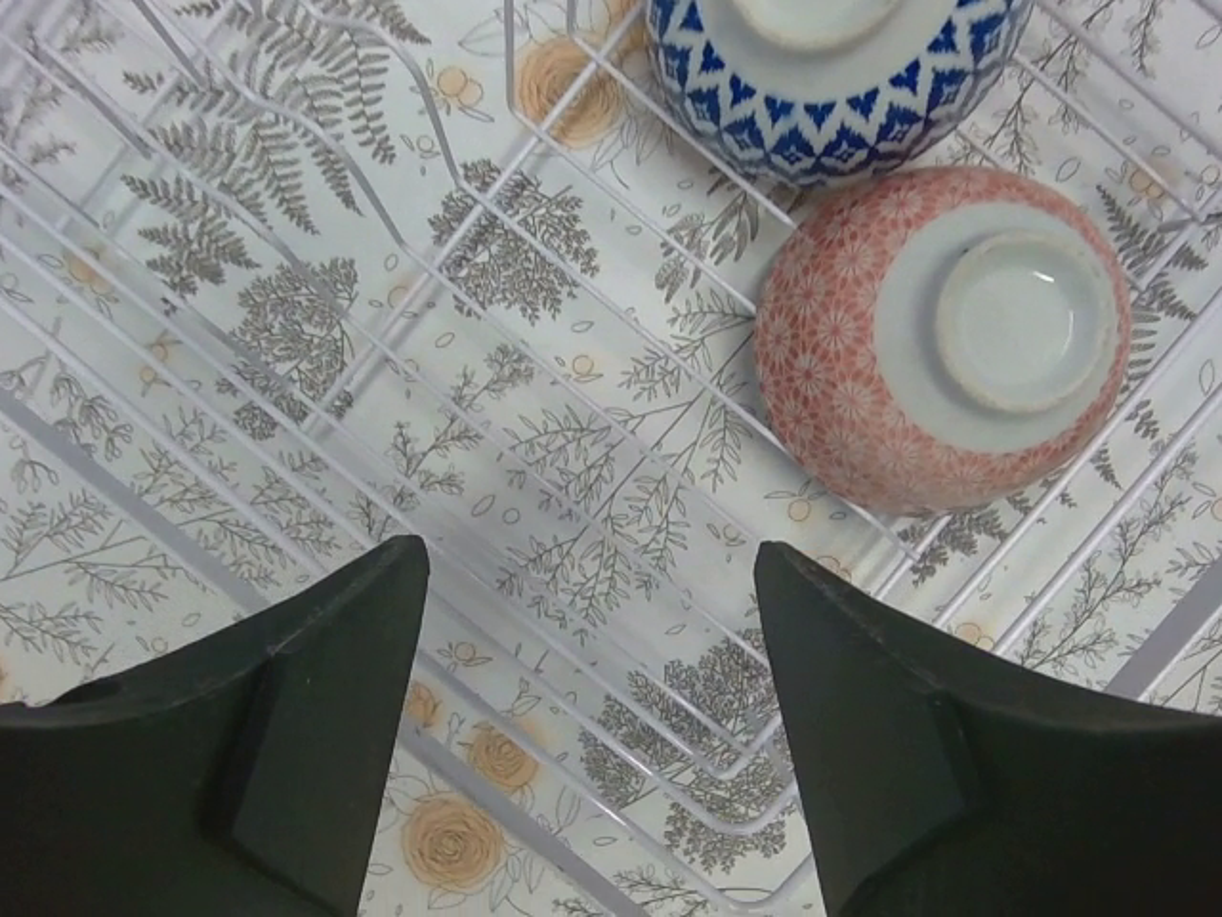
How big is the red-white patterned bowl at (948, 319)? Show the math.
True span ≈ 10.0 cm
Edge pixels: (943, 169), (943, 509)
Span in the image = 509 − 169 = 340 px
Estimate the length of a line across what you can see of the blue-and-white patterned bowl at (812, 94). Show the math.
True span ≈ 9.4 cm
Edge pixels: (665, 93), (986, 93)
Span in the image = 986 − 665 = 321 px
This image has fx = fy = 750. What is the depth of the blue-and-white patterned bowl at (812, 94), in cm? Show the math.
Distance from the camera = focal length × true span ÷ span in the image = 750 × 9.4 ÷ 321 = 22.0 cm
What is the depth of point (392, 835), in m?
0.291
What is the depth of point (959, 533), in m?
0.278
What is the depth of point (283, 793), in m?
0.084
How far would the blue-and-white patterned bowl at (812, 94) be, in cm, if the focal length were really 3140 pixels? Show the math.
Distance from the camera = focal length × true span ÷ span in the image = 3140 × 9.4 ÷ 321 = 92.0 cm
